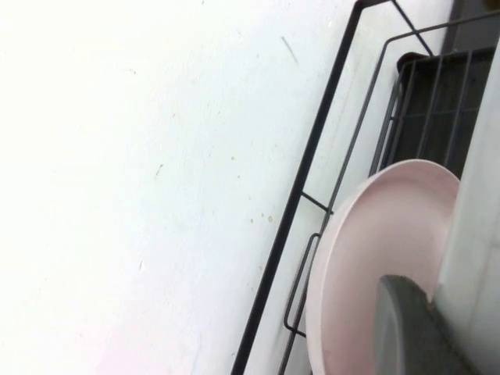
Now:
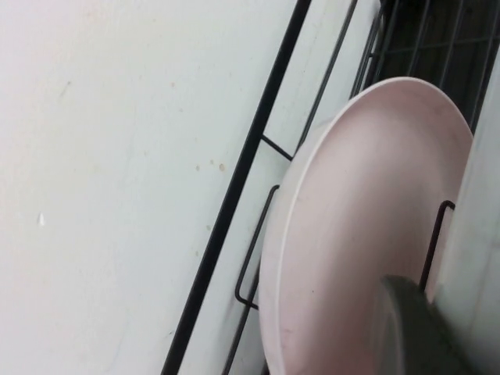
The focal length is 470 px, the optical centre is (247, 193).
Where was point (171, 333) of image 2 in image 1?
[232, 353]
